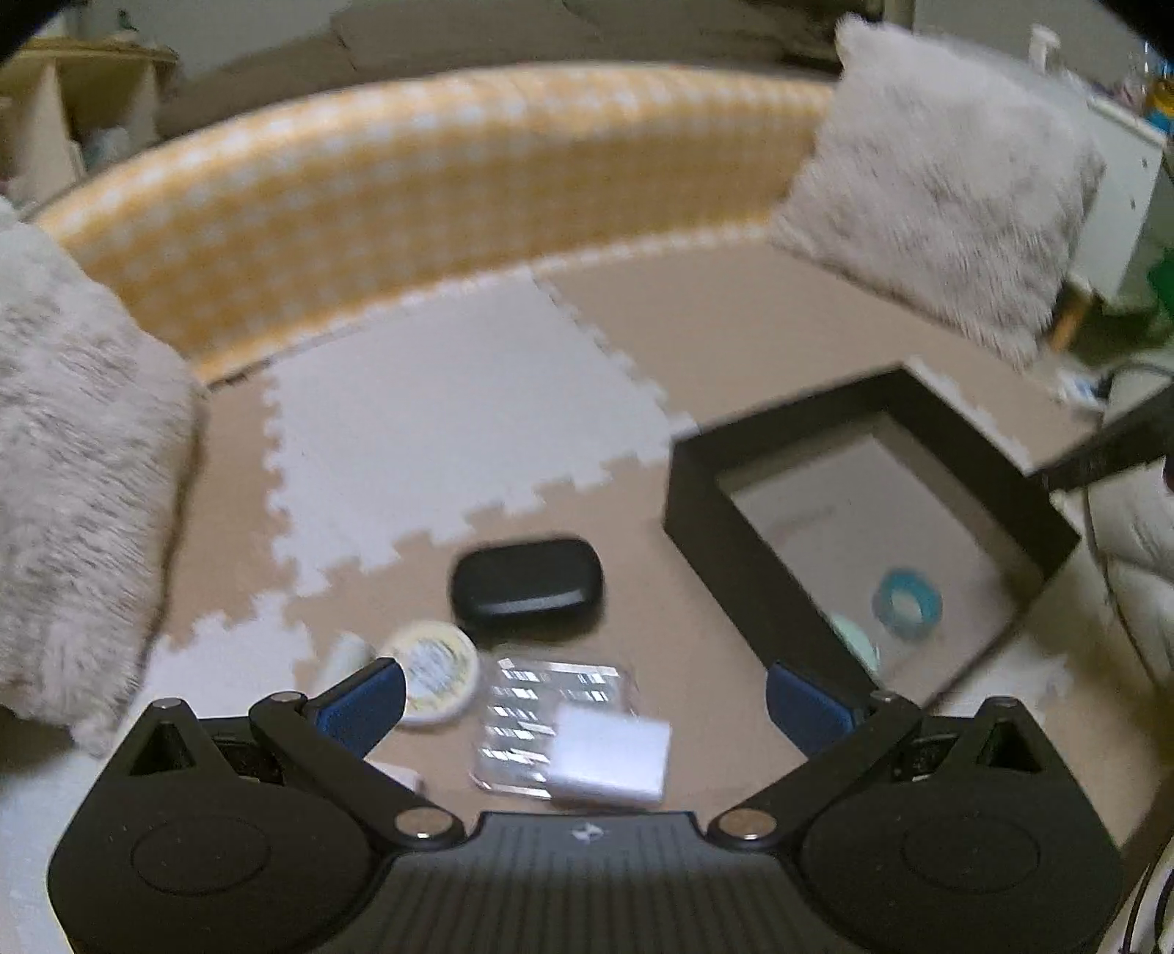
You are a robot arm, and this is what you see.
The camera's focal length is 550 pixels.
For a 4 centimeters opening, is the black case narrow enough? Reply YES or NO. NO.
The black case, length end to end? 7.8 centimeters.
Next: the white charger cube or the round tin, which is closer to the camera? The white charger cube.
